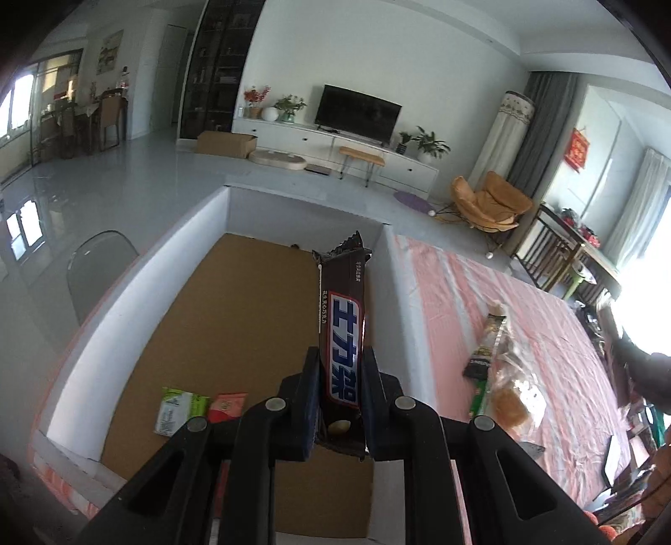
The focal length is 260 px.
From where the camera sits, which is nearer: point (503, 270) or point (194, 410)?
point (194, 410)

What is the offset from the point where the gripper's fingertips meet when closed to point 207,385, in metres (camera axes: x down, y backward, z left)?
(0.077, -0.120, 0.148)

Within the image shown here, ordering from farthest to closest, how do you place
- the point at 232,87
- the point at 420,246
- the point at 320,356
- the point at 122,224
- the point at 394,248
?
the point at 232,87 > the point at 122,224 > the point at 420,246 > the point at 394,248 > the point at 320,356

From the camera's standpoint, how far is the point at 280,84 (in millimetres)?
2158

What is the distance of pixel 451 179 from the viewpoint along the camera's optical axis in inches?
105.63

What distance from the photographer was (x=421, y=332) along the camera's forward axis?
0.416m

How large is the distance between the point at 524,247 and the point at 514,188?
0.633 meters

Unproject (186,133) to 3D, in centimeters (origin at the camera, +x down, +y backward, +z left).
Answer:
(-192.4, -239.3, 191.1)

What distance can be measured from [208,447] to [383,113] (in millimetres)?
3014

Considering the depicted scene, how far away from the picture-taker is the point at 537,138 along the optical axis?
1.778 metres

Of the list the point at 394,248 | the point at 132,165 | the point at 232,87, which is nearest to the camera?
the point at 394,248

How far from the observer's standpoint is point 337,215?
17.07 inches

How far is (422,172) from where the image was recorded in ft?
8.437

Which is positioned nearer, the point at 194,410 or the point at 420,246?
the point at 194,410

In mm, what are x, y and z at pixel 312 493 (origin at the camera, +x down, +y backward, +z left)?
(207, -198, 26)

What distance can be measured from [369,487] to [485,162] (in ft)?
10.141

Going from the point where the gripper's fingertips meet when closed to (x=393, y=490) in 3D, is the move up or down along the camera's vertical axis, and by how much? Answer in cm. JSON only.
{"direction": "down", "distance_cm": 15.1}

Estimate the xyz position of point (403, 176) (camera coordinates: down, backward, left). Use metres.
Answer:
(-1.230, -2.613, -0.713)

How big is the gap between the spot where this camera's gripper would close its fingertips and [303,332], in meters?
0.226

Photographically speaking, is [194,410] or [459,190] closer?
[194,410]

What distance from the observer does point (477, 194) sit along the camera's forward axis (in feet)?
7.328

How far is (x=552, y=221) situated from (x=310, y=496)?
282.6 cm

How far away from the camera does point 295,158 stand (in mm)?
2477

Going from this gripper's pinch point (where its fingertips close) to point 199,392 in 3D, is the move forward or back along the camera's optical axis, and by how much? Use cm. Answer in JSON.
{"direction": "forward", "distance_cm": 11.1}

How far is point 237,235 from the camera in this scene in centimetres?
46.3

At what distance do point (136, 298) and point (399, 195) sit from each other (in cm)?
268.3

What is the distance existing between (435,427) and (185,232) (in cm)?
35.1
